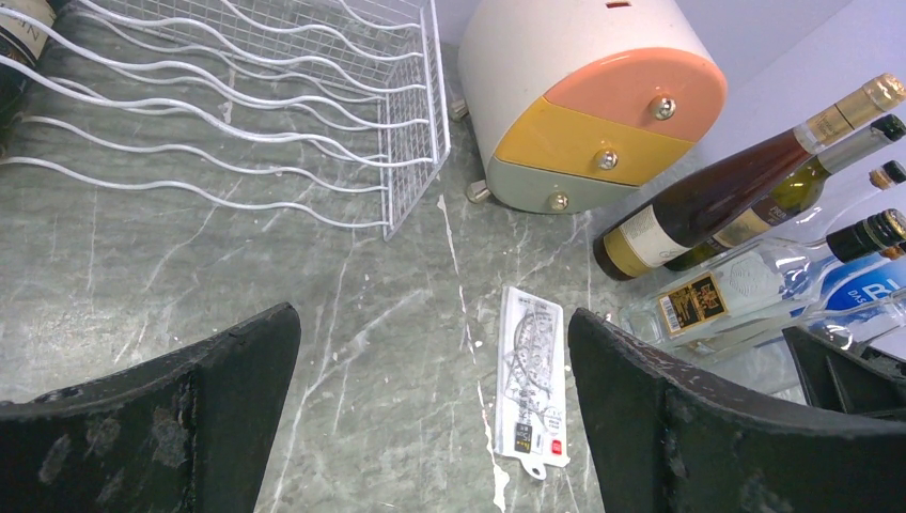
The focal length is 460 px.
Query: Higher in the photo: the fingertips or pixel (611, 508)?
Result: The fingertips.
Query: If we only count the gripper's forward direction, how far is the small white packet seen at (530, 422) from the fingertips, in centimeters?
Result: 7.9 centimeters.
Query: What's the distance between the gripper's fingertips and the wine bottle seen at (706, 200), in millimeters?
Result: 444 millimeters.
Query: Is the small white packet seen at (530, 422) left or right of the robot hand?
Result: Right.
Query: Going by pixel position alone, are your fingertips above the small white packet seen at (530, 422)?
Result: Yes.
